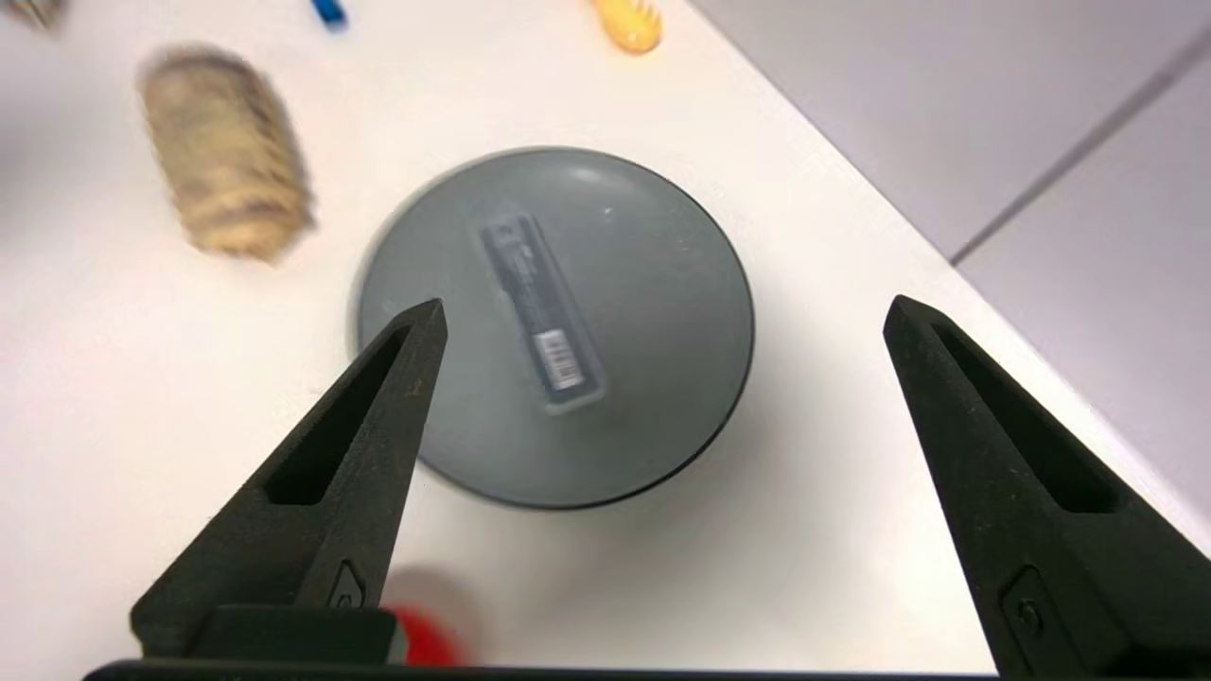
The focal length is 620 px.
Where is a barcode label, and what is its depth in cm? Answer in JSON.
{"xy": [565, 375], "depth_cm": 36.6}
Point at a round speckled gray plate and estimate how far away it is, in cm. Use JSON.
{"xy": [552, 235], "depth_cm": 40.7}
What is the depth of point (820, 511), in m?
0.358
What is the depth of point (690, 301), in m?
0.394
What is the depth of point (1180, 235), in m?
0.318
